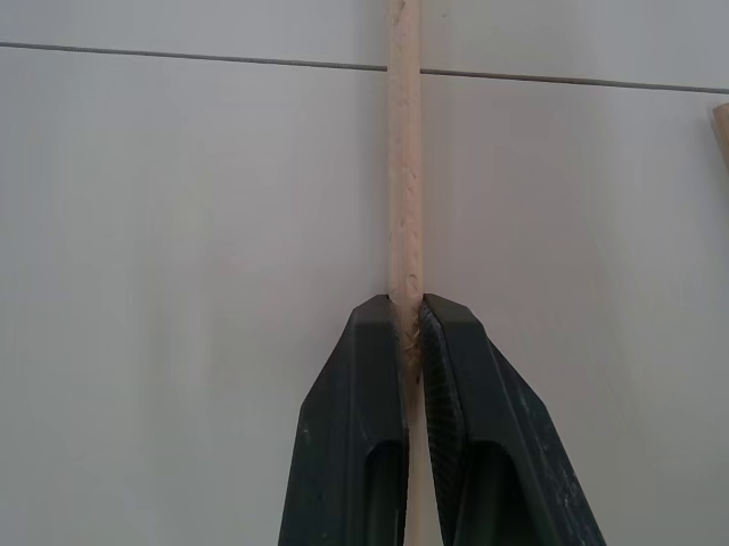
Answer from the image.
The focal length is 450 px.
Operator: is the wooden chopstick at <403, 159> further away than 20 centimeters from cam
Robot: No.
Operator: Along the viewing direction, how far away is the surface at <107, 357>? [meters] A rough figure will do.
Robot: 0.10 meters.
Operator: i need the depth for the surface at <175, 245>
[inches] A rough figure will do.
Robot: 4 inches.
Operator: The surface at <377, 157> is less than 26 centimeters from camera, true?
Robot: Yes.
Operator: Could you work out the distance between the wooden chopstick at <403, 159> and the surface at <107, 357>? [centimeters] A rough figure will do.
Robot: 8 centimeters.
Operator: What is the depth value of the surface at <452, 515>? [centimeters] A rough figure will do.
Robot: 7 centimeters.
